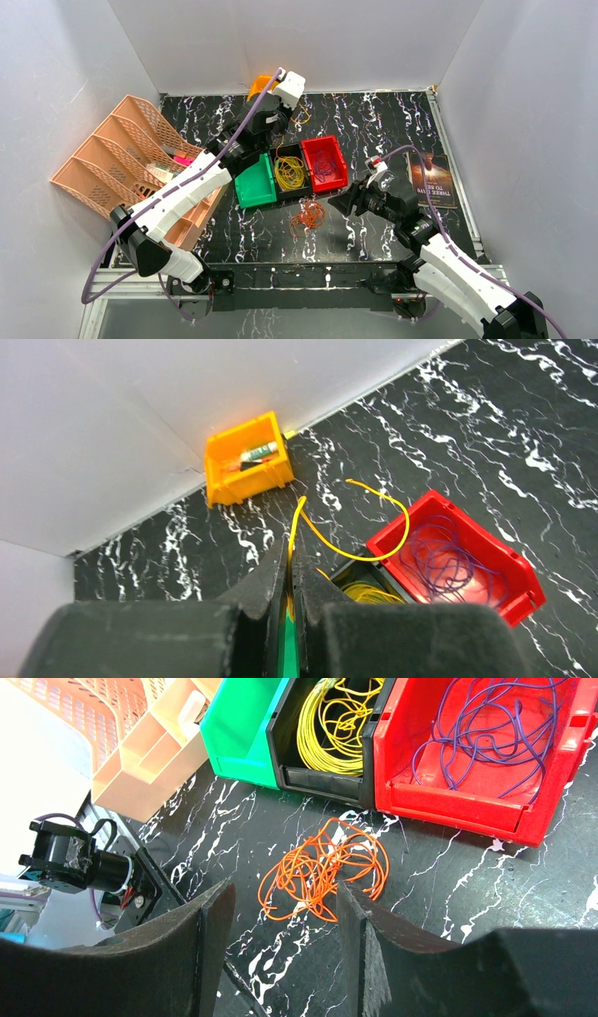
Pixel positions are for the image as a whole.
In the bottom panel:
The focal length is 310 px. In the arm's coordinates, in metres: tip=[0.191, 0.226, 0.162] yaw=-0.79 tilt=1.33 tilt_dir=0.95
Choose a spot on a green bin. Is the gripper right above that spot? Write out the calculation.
Green bin: pixel (243, 721)
Where the gripper would land: (384, 927)
Gap right in the picture ≈ -0.143 m
Gap up in the picture ≈ 0.280 m
Picture right, in the arm's axes = (cos(yaw), sin(yaw)) = (cos(-0.79), sin(-0.79)) = (0.704, -0.710)
Picture up, in the arm's axes = (-sin(yaw), cos(yaw)) = (0.710, 0.704)
Move = gap right · picture right + gap up · picture up = -0.143 · (0.704, -0.710) + 0.280 · (0.710, 0.704) = (0.098, 0.299) m
Goal = tip + move = (0.191, 0.226) + (0.098, 0.299) = (0.289, 0.525) m
Distance to move = √(0.098² + 0.299²) = 0.315 m
Lined up (within 0.02 m)? 0.315 ≥ 0.02, so no
